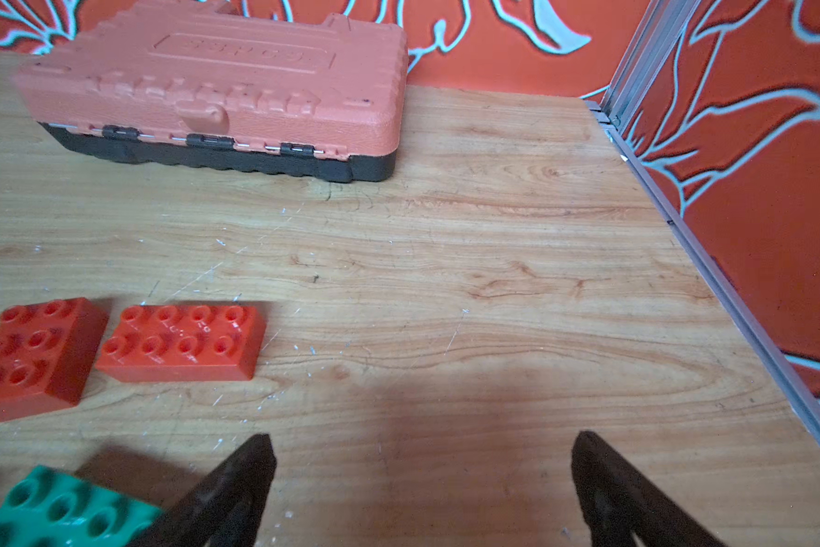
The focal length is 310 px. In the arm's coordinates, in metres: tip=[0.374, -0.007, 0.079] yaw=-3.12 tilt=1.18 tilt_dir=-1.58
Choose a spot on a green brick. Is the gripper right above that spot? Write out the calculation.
Green brick: at (60, 517)
Going straight down, the gripper lands at: (416, 488)
Offset right in the image ≈ -0.129 m
Offset up in the image ≈ -0.013 m
Image right, in the arm's axes = (cos(yaw), sin(yaw)) = (cos(-3.12), sin(-3.12)) = (-1.000, -0.022)
Image up, in the arm's axes = (-sin(yaw), cos(yaw)) = (0.022, -1.000)
Move = offset right × image right + offset up × image up = -0.129 × (-1.000, -0.022) + (-0.013) × (0.022, -1.000) = (0.129, 0.016) m
Target = tip + move = (0.374, -0.007) + (0.129, 0.016) = (0.503, 0.009) m
Length of the move = √(0.129² + 0.016²) = 0.130 m
Lined up (within 0.02 m)? 0.130 ≥ 0.02, so no
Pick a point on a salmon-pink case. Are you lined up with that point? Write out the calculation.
Salmon-pink case: at (218, 91)
Going straight down, the gripper lands at: (416, 488)
Offset right in the image ≈ -0.145 m
Offset up in the image ≈ 0.204 m
Image right, in the arm's axes = (cos(yaw), sin(yaw)) = (cos(-3.12), sin(-3.12)) = (-1.000, -0.022)
Image up, in the arm's axes = (-sin(yaw), cos(yaw)) = (0.022, -1.000)
Move = offset right × image right + offset up × image up = -0.145 × (-1.000, -0.022) + 0.204 × (0.022, -1.000) = (0.149, -0.201) m
Target = tip + move = (0.374, -0.007) + (0.149, -0.201) = (0.523, -0.208) m
Length of the move = √(0.149² + (-0.201)²) = 0.250 m
Lined up (within 0.02 m)? 0.250 ≥ 0.02, so no
